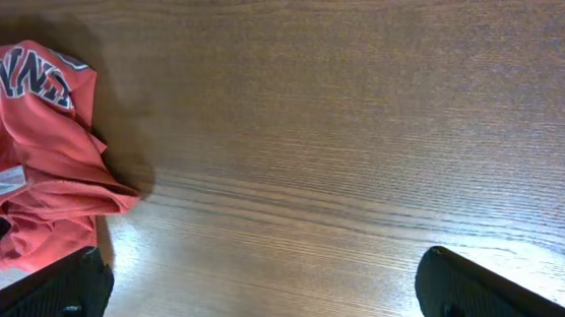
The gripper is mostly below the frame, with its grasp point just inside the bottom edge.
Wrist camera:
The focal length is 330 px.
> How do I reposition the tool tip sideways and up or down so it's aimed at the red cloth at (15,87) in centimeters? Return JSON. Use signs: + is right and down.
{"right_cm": -21.5, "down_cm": -2.8}
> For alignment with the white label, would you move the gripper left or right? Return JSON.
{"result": "left"}
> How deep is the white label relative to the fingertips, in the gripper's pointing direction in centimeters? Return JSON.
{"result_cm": 20.0}
